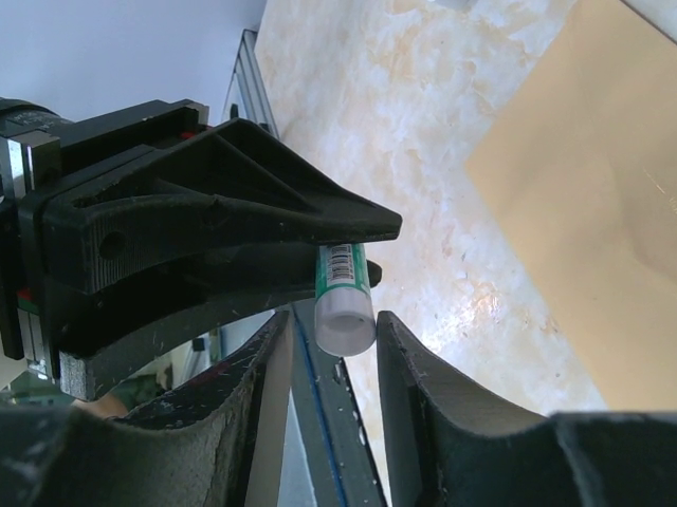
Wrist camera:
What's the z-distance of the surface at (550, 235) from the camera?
22.0cm
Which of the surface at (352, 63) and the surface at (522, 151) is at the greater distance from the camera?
the surface at (352, 63)
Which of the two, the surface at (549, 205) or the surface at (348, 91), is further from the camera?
the surface at (348, 91)
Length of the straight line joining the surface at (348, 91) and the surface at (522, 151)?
21.8cm
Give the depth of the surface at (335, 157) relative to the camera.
43.4cm
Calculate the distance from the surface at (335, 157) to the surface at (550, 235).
25.2cm
